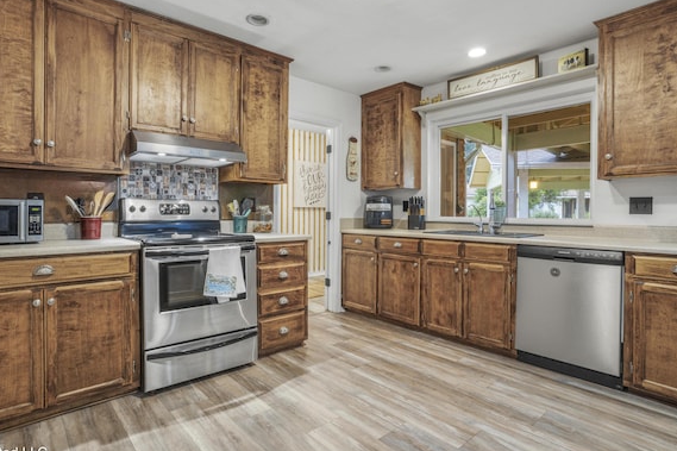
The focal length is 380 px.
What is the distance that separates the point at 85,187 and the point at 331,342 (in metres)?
2.23

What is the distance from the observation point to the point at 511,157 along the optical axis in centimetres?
371

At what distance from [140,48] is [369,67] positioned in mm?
1969

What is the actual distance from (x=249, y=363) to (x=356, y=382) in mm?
817

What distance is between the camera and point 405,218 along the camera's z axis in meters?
4.44

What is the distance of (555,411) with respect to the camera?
2.21 m

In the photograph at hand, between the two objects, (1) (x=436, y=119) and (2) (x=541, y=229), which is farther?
(1) (x=436, y=119)

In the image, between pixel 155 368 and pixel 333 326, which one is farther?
pixel 333 326

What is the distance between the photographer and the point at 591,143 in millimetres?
3167

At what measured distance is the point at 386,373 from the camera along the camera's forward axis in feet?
8.79

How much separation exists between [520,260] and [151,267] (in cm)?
254

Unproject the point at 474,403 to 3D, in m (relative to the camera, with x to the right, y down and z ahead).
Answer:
(0.78, 1.03, 2.27)

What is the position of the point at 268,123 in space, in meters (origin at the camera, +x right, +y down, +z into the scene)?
(-0.60, -0.88, 3.26)

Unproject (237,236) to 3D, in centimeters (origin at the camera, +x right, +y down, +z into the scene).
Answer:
(-73, 8, 274)

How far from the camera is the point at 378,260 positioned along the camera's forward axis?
3913mm

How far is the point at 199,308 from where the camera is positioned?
249 centimetres

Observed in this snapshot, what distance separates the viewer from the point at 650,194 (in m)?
2.84

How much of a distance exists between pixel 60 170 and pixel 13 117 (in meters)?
0.38

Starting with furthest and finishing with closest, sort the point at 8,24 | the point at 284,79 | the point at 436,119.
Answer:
the point at 436,119, the point at 284,79, the point at 8,24

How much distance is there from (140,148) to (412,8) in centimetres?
200

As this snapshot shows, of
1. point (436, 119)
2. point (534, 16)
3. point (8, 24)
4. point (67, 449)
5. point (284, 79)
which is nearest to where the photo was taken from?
point (67, 449)

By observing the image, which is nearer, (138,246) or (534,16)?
(138,246)

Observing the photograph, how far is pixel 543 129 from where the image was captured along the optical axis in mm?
3509
